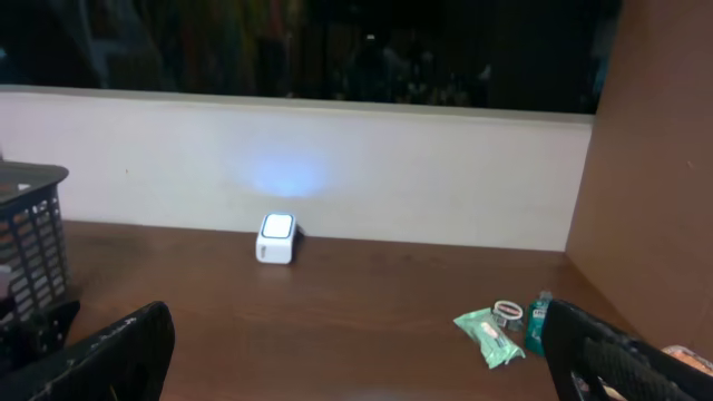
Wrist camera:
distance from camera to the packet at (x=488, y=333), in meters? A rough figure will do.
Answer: Approx. 0.68m
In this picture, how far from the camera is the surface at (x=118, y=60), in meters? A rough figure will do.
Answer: Approx. 0.90m
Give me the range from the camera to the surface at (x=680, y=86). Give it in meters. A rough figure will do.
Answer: Approx. 0.66m
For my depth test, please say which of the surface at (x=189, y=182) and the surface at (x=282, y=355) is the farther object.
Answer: The surface at (x=189, y=182)
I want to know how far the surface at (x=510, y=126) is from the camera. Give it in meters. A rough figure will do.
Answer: Approx. 0.91m
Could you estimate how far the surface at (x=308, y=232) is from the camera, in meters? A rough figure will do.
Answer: Approx. 1.03m
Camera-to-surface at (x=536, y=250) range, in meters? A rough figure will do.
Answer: Approx. 1.03m
